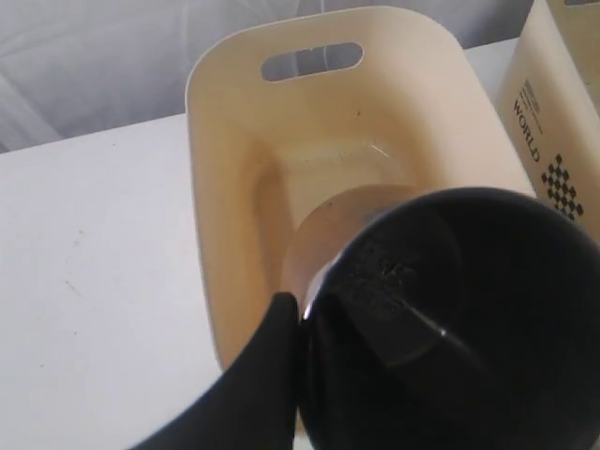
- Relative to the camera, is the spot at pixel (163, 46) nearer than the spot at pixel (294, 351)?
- Nope
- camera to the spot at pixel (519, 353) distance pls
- ~141 millimetres
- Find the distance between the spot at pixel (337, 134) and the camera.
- ~418 millimetres
